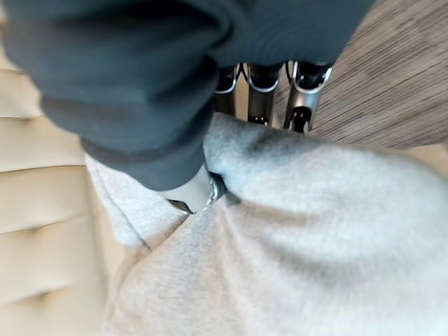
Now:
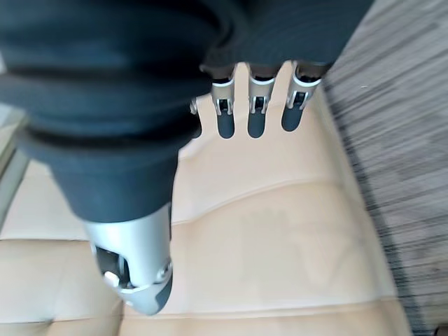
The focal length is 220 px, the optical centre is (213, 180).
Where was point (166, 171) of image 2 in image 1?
on the gripper
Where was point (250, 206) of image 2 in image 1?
hidden
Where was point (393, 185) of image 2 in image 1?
hidden
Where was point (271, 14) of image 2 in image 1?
on the gripper
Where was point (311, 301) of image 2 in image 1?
hidden
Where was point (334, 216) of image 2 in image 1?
hidden
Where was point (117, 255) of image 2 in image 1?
on the gripper
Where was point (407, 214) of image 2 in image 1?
hidden
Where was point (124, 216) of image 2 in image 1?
on the gripper
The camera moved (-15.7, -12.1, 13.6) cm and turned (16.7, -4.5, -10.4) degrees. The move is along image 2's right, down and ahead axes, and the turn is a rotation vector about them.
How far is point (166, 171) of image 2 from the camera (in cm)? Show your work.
Same point in image 1: it moves with the camera, so can't triangulate
Depth by eye ~ 6.2 cm
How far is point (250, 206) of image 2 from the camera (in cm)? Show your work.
Same point in image 1: hidden, so can't triangulate
Depth by eye ~ 40.9 cm
